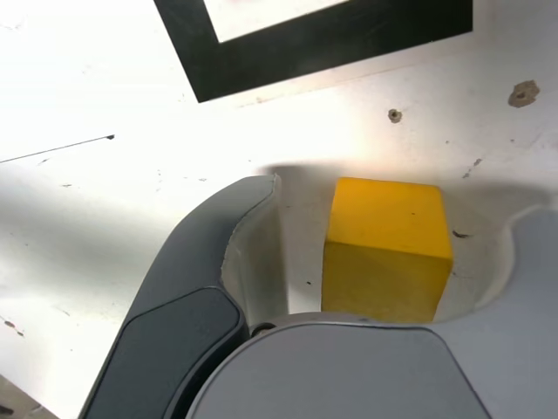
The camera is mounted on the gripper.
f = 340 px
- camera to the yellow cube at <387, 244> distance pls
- 4.3 in
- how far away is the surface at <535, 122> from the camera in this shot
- 4.3 in
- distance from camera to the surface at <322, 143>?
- 5.3 in
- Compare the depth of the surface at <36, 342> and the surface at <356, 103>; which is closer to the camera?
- the surface at <356, 103>
